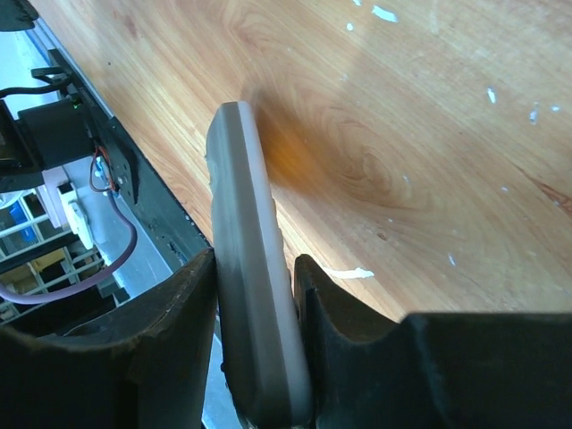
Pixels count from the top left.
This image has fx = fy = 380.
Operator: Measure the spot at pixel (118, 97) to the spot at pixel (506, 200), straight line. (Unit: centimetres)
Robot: 31.5 centimetres
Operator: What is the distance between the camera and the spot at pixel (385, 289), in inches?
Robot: 6.3 inches
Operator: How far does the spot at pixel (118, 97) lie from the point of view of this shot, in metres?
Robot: 0.325 metres
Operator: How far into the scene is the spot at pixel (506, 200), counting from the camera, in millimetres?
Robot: 106 millimetres
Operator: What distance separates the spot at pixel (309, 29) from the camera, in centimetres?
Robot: 13.3 centimetres
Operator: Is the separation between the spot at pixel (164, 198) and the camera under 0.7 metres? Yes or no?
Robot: yes
